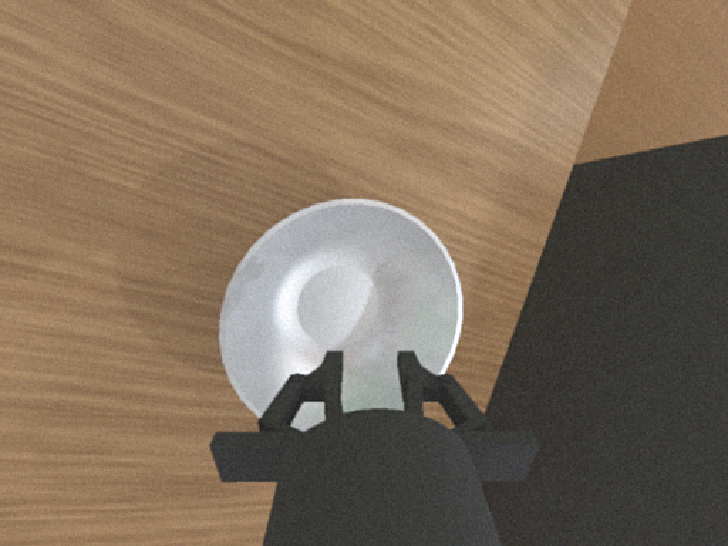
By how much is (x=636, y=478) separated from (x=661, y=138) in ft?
5.225

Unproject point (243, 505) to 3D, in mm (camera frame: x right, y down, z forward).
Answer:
(-99, 191, 236)

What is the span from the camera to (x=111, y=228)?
7.05 inches

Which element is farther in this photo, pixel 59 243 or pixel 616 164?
pixel 616 164

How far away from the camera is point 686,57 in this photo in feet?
4.174

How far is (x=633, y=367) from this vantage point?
1.488 feet

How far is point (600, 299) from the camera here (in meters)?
0.521

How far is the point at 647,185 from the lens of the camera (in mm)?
503

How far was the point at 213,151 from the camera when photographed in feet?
0.623

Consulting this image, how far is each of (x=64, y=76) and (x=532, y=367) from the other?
2.459ft

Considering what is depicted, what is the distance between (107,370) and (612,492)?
25.89 inches

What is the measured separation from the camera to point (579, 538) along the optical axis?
0.457m

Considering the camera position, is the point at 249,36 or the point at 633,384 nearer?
the point at 249,36

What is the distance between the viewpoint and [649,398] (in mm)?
427

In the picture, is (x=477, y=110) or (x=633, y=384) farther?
(x=633, y=384)

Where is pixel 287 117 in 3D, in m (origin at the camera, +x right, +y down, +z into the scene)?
(-0.053, -0.109, 0.201)

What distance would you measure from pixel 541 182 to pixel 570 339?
0.409 meters
